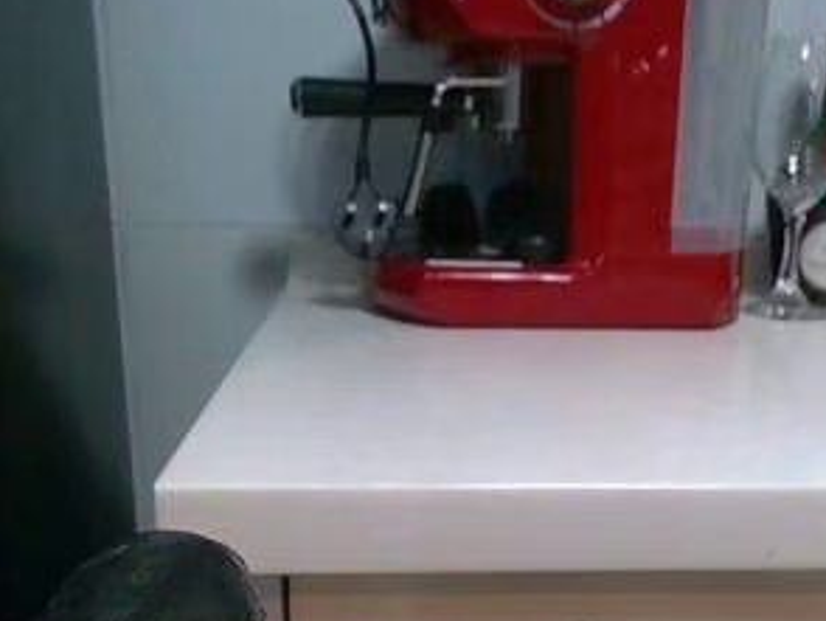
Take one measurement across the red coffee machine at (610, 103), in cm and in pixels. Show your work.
Actual size ≈ 28.0 cm
Edge pixels: (367, 77), (747, 119)
Apparent size = sqrt((747 - 367)^2 + (119 - 77)^2) = 382 px
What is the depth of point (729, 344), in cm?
73.8
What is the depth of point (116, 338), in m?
0.899
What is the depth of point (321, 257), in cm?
95.0
